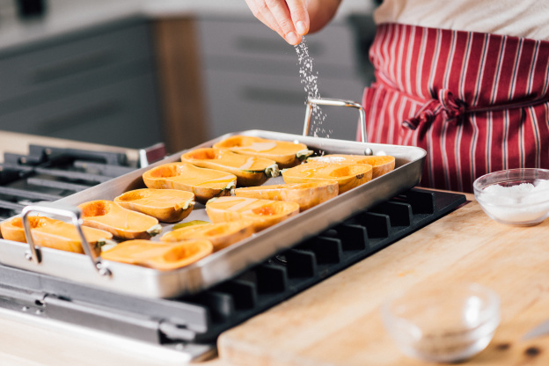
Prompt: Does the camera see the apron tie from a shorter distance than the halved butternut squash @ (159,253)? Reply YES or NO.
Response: NO

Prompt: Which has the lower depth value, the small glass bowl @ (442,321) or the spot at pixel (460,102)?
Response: small glass bowl @ (442,321)

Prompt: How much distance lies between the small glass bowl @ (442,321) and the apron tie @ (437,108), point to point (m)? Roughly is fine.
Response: 0.5

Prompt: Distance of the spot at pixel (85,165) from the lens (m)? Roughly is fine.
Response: 1.5

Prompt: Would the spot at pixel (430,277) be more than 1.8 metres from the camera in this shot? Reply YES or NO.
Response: NO

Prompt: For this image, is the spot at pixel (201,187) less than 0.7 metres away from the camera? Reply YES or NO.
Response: NO

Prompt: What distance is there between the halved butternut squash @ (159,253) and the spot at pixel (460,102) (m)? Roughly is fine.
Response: 0.6

